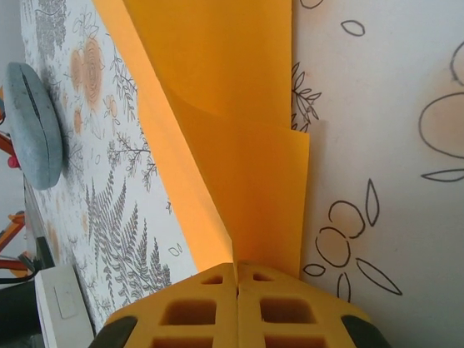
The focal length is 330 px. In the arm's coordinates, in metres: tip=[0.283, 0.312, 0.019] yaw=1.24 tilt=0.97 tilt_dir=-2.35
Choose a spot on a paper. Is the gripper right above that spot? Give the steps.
Paper: at (199, 30)
Spot straight below the gripper: (257, 272)
Offset right in the picture ≈ -0.005 m
Offset up in the picture ≈ 0.068 m
Picture right, in the arm's axes = (cos(yaw), sin(yaw)) = (cos(1.24), sin(1.24)) = (0.325, 0.946)
Picture up, in the arm's axes = (-sin(yaw), cos(yaw)) = (-0.946, 0.325)
Move = offset right × picture right + offset up × picture up = -0.005 × (0.325, 0.946) + 0.068 × (-0.946, 0.325) = (-0.066, 0.017) m
Target = tip + move = (0.283, 0.312) + (-0.066, 0.017) = (0.217, 0.329) m
Length of the move = √((-0.066)² + 0.017²) = 0.068 m
Lined up (within 0.02 m)? 0.068 ≥ 0.02, so no
